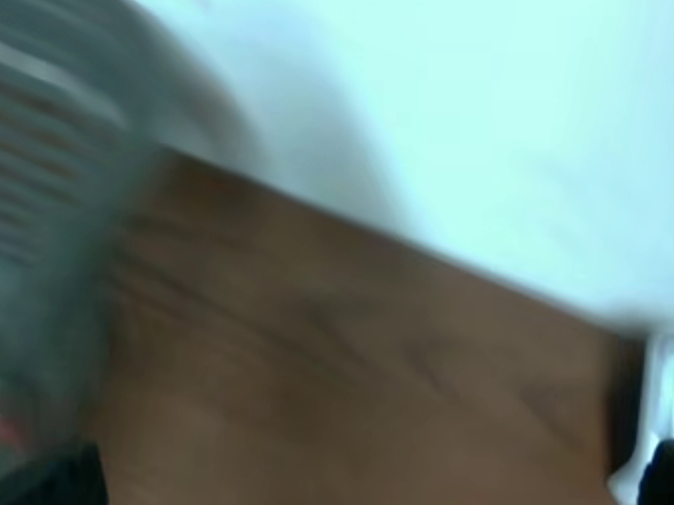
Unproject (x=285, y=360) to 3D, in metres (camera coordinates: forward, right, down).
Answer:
(0.513, -0.040, 0.085)

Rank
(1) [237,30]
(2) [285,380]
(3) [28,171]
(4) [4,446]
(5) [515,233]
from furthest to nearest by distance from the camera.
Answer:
(5) [515,233] > (2) [285,380] > (1) [237,30] > (3) [28,171] > (4) [4,446]

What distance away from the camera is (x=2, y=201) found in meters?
0.403

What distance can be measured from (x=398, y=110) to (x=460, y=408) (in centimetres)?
24.3

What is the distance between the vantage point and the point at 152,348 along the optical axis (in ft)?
1.625

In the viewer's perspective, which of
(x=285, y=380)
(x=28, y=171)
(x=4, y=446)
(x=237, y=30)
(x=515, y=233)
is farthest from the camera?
(x=515, y=233)

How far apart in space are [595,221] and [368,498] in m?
0.275

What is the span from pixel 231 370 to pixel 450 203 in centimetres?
22.3

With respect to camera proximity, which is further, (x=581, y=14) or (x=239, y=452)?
(x=239, y=452)

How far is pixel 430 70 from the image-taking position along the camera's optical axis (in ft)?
1.453

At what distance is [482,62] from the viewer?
0.424 meters

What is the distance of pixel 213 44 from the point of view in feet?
1.587

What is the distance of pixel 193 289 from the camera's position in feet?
1.734

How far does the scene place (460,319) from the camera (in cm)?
56.9

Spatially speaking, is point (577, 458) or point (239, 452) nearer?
point (239, 452)

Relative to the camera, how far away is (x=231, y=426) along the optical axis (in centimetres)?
47.8

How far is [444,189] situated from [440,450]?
8.19 inches

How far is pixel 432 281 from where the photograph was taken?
583 mm

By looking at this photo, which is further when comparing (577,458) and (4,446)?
(577,458)

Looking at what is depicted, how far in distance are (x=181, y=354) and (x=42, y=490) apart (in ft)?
1.394

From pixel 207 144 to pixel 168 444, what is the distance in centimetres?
25.8

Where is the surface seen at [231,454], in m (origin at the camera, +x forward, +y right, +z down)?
(0.468, -0.075, 0.145)

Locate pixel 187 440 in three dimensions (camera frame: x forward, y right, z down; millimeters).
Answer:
(467, -106, 134)
